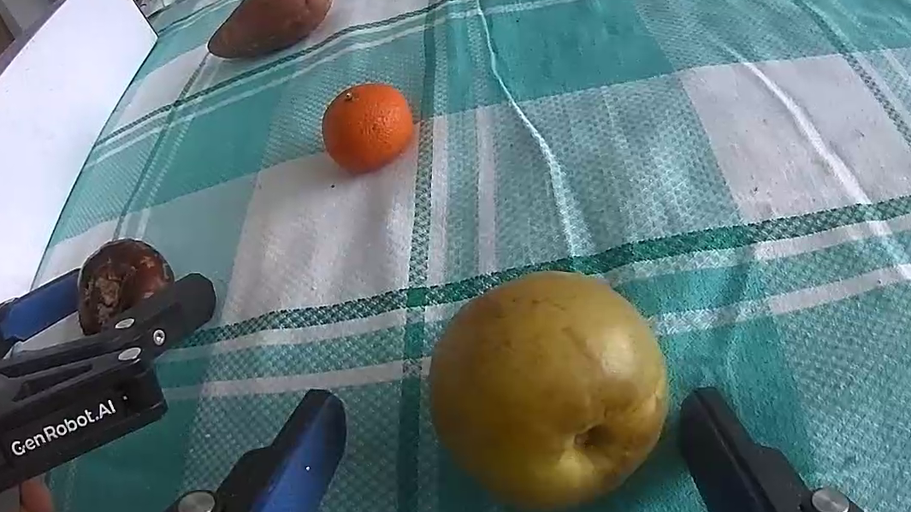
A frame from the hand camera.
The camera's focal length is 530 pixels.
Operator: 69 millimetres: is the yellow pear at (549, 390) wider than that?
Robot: No
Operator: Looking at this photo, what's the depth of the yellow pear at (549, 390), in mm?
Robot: 85 millimetres
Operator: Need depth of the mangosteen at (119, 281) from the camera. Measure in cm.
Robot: 16.2 centimetres
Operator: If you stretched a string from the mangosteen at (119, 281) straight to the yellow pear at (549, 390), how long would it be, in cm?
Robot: 17.5 centimetres
